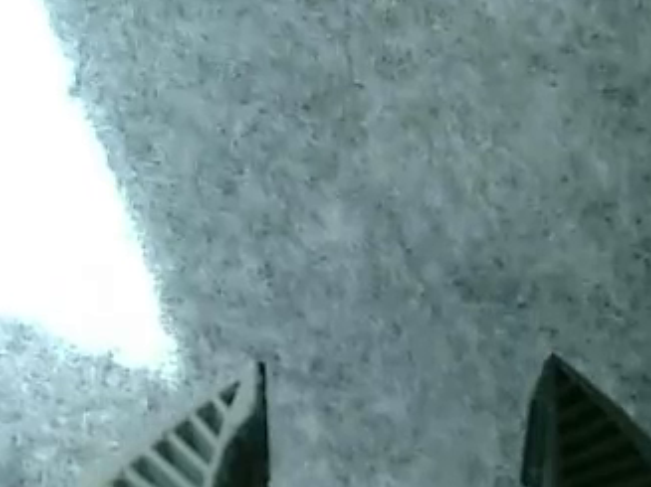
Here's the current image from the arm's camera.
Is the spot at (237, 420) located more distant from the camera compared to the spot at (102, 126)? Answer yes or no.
No.
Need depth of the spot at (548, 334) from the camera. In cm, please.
The photo places the spot at (548, 334) at a depth of 19.8 cm.
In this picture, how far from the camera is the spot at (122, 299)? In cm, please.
The camera is separated from the spot at (122, 299) by 20.2 cm.
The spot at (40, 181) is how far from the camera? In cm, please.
The camera sees the spot at (40, 181) at a depth of 20.5 cm.
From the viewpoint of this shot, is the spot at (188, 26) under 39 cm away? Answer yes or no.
Yes.
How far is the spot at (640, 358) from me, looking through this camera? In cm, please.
Judging by eye, the spot at (640, 358) is 19.6 cm from the camera.
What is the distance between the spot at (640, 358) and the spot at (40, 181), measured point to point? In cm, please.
Between the spot at (640, 358) and the spot at (40, 181), the distance is 13.9 cm.
